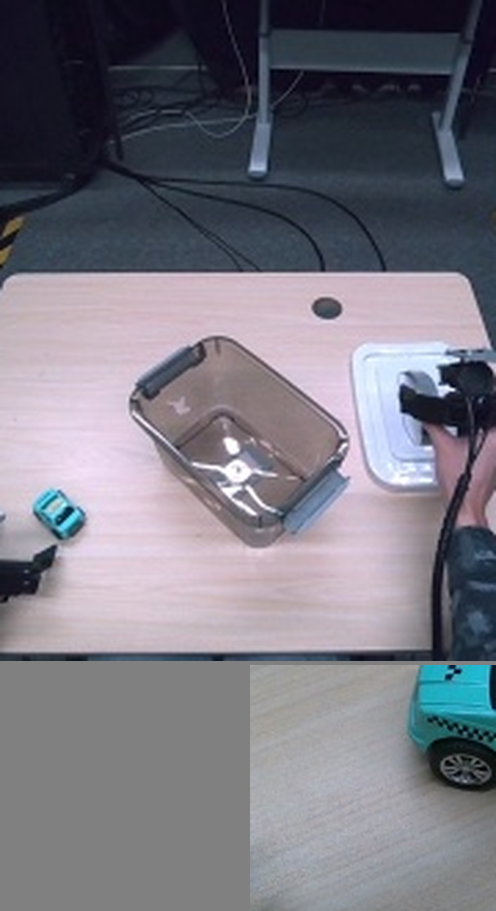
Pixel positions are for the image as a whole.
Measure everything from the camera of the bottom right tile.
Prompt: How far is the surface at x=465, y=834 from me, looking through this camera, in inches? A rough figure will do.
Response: It's 4in away.

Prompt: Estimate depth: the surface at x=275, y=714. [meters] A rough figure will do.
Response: Approximately 0.13m.

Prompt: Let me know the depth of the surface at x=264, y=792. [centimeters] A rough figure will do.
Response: It's 12cm away.

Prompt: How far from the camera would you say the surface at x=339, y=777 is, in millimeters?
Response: I'd estimate 118mm.

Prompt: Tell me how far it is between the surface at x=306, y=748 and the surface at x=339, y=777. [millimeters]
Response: roughly 12mm

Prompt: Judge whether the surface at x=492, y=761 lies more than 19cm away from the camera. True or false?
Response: false

